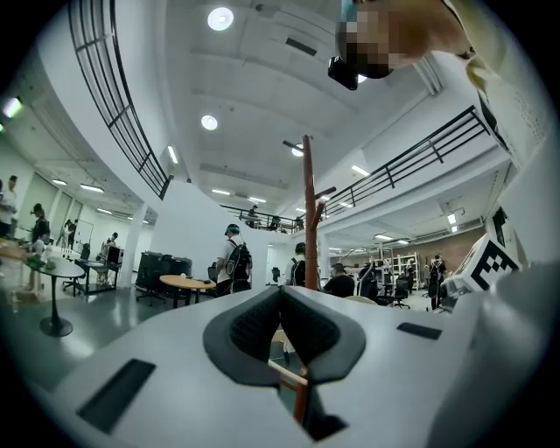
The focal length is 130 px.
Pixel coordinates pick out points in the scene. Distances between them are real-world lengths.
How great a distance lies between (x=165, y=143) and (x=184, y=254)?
4.548 metres

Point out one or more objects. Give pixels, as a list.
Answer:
- white ceiling [246, 80]

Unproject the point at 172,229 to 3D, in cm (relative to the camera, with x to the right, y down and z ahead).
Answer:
(-362.4, 24.4, 376.7)

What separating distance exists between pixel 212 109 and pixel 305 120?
3614mm

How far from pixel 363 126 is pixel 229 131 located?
17.626 feet

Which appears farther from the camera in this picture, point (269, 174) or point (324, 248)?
point (269, 174)

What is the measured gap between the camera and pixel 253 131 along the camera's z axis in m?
4.889

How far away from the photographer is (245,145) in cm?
556.0

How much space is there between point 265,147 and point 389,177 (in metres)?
5.105

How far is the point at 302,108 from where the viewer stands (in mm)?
3921

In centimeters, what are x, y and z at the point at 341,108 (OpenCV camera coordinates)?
(222.0, -412.3, 361.3)

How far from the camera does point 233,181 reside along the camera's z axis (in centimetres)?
794.1

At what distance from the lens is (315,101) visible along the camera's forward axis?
11.842 feet

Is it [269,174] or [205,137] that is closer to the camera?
[205,137]

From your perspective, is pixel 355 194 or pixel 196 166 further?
pixel 196 166

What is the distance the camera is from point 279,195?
9.167 meters

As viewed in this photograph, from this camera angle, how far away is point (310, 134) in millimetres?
4852

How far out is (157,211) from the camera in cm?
358.8
